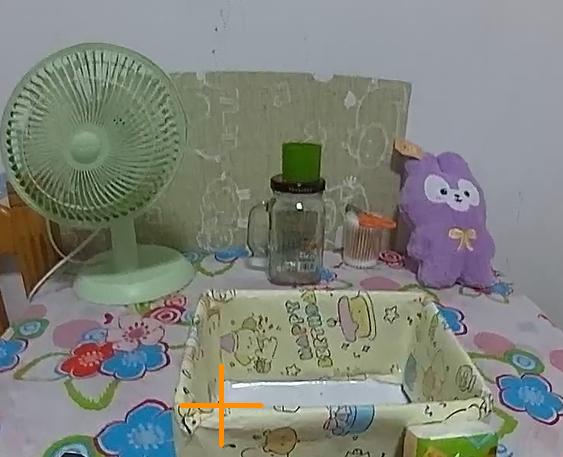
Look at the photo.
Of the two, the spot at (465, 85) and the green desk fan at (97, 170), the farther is the spot at (465, 85).
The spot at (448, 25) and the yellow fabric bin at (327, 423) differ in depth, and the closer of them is the yellow fabric bin at (327, 423).
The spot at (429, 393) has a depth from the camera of 13 inches.
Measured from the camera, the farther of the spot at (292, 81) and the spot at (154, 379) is the spot at (292, 81).
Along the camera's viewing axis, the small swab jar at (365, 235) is 27 inches out.
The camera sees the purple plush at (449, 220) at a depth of 25 inches.
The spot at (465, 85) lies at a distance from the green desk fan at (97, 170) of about 22 inches.
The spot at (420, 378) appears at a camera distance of 14 inches.
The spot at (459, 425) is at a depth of 10 inches.
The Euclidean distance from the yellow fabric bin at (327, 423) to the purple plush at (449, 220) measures 18 inches.
